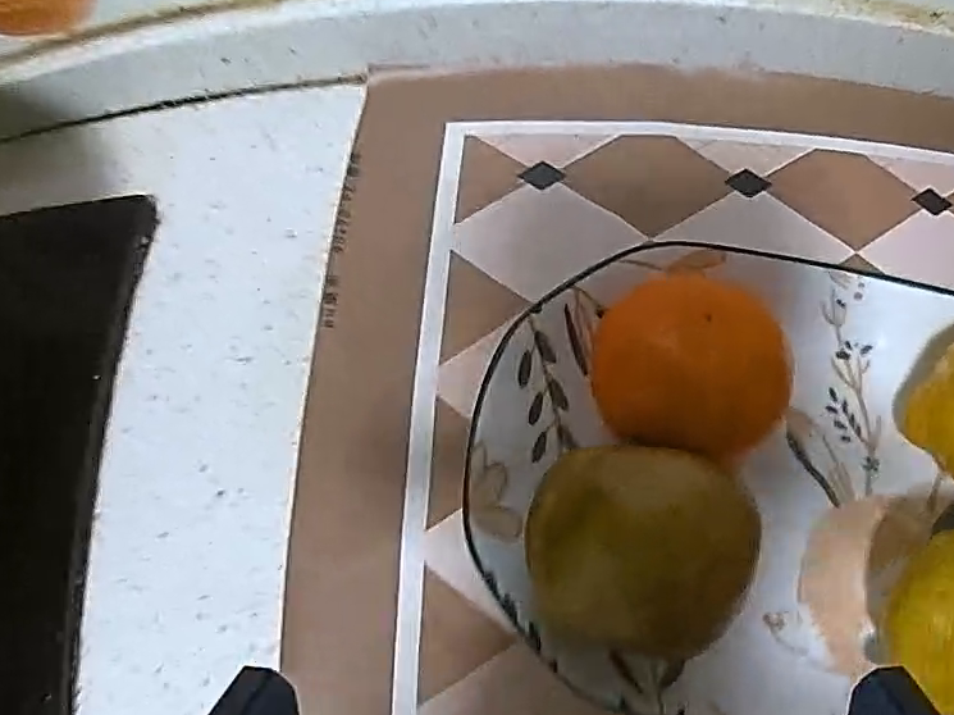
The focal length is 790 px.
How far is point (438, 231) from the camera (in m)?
0.298
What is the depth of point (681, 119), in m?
0.311
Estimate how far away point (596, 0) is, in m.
0.282
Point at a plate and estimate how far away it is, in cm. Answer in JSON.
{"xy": [836, 484], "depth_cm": 26.2}
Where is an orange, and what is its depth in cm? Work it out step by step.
Position in the image: (688, 358)
Edges: (594, 343), (790, 382)
Size in the image = sqrt((790 - 594)^2 + (382 - 343)^2) = 200 px
Actual size: about 6.1 cm
Distance = focal length * actual size / size in the image = 790 * 6.1 / 200 = 24.1 cm
